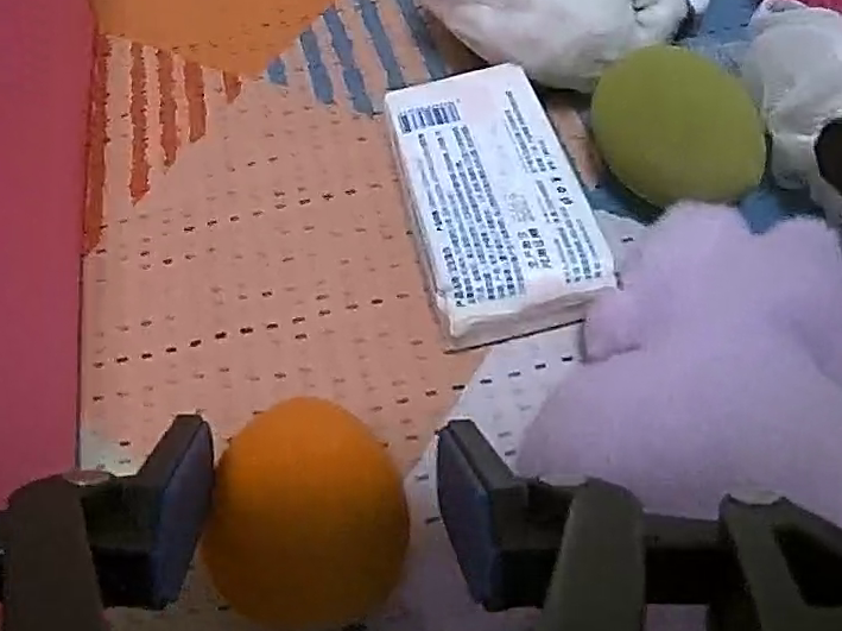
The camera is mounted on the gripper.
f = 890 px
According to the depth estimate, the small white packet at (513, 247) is 198 mm from the camera.
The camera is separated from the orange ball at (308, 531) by 149 mm.
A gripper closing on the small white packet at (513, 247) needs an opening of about 42 mm.
